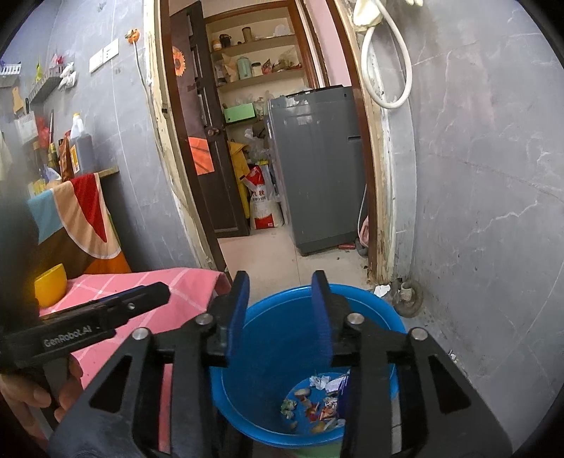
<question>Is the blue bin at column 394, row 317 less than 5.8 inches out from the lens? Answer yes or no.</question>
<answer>No</answer>
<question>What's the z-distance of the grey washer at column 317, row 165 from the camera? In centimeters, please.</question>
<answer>102.5 centimeters</answer>
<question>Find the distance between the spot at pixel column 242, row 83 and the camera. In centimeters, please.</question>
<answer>162.3 centimeters</answer>
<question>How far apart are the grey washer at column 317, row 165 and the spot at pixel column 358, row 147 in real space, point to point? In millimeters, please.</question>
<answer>238 millimeters</answer>
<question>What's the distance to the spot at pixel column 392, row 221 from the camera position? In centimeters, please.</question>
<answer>73.0 centimeters</answer>
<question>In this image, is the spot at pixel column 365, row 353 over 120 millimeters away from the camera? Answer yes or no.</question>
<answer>No</answer>
